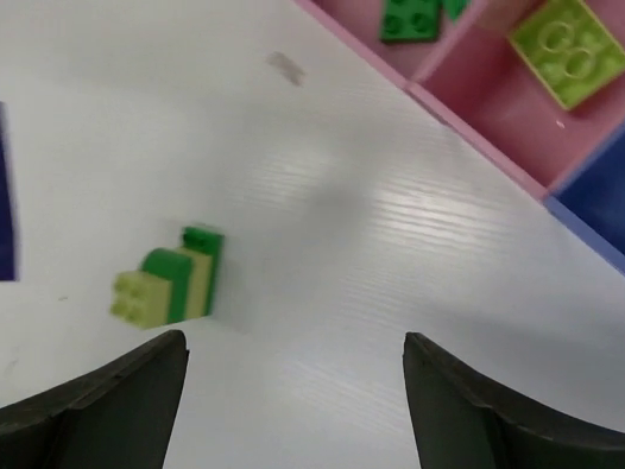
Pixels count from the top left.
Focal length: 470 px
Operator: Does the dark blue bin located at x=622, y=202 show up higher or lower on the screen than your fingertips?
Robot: Higher
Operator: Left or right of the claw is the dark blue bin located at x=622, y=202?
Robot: right
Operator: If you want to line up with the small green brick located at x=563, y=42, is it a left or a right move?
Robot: right
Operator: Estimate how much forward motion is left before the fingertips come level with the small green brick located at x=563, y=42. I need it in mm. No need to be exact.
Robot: 142
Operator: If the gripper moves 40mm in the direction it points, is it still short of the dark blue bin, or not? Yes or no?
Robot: Yes
